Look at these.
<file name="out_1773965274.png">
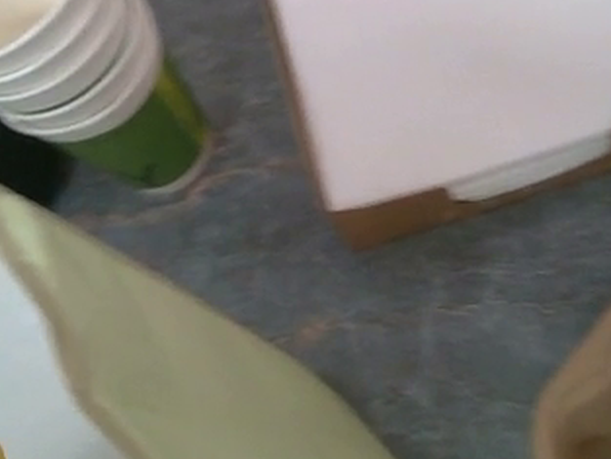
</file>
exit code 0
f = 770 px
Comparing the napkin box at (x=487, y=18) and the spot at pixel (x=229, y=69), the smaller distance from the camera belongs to the napkin box at (x=487, y=18).
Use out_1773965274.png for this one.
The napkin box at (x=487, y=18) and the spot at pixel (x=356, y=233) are 13.0 centimeters apart.
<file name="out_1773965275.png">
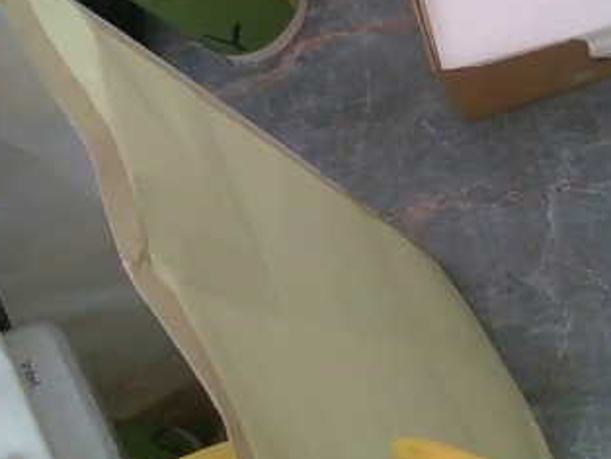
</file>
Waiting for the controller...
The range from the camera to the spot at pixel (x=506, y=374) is 31.3 centimeters.
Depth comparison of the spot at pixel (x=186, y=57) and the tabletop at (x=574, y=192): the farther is the spot at pixel (x=186, y=57).
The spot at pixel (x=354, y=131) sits 38.2 centimeters from the camera.
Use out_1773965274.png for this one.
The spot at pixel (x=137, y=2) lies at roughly 35.7 centimeters from the camera.
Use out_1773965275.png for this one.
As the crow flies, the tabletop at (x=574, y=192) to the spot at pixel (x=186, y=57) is 22.8 centimeters.
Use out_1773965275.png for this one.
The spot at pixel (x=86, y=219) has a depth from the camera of 19.0 centimeters.
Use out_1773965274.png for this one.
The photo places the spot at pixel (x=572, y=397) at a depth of 29.2 centimeters.
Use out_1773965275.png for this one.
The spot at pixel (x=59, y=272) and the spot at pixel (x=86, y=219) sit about 2.6 centimeters from each other.
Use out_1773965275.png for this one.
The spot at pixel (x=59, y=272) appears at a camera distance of 20.9 centimeters.
